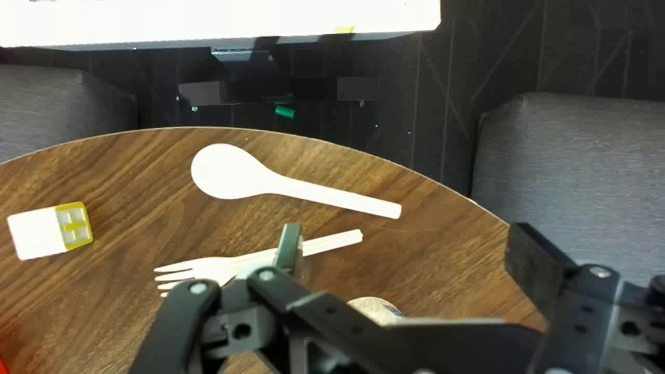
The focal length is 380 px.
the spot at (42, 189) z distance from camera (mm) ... 272
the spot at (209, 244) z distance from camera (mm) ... 278
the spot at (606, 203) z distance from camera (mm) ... 971
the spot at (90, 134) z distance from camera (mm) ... 1022
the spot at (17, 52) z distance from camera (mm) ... 1305
